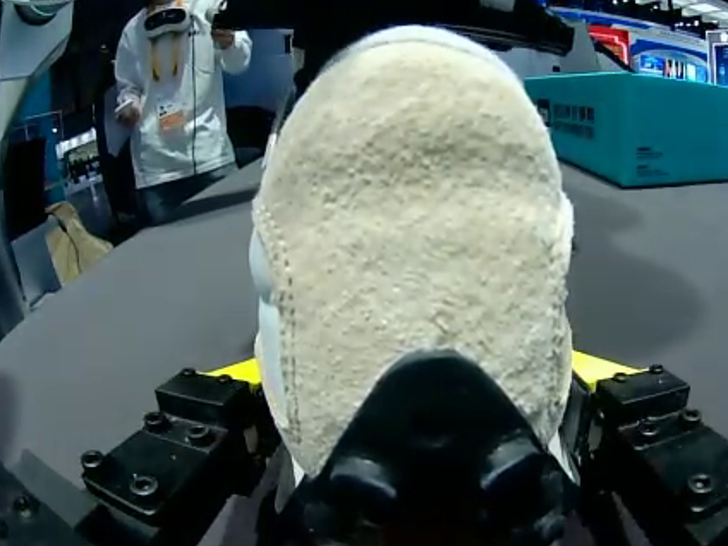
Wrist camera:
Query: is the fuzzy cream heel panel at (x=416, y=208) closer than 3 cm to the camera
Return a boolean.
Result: false
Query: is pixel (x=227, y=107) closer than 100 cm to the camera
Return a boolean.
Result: false
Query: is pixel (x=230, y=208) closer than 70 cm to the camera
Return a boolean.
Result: true
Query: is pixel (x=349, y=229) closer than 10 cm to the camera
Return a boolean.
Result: true
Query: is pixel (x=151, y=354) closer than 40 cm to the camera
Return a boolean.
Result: true
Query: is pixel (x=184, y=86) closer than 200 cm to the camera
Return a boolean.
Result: true
